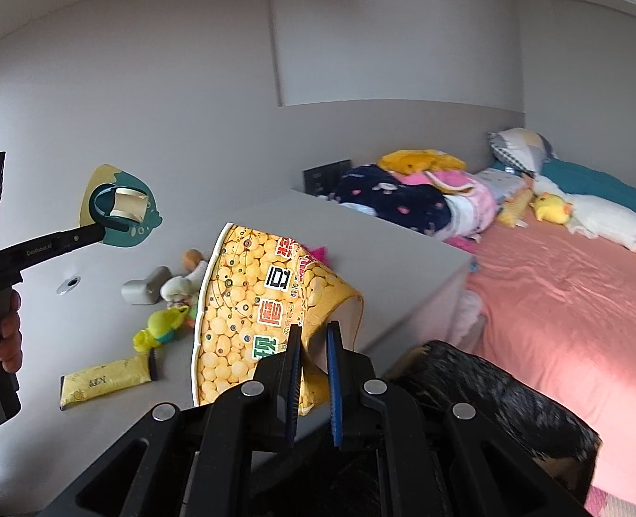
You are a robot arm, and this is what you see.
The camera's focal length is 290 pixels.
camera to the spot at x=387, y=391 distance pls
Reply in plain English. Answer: Depth: 0.074m.
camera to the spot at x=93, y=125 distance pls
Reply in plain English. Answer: Depth: 0.383m.
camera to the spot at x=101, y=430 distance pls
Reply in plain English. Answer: Depth: 0.184m.
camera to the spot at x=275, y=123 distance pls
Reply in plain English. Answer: Depth: 0.641m.
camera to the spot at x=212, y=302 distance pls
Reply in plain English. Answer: Depth: 0.138m.
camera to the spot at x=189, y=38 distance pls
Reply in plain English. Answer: Depth: 0.425m.
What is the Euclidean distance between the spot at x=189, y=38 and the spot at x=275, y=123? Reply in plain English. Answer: 0.303m or so.
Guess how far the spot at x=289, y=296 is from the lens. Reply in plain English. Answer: I'd say 0.137m.
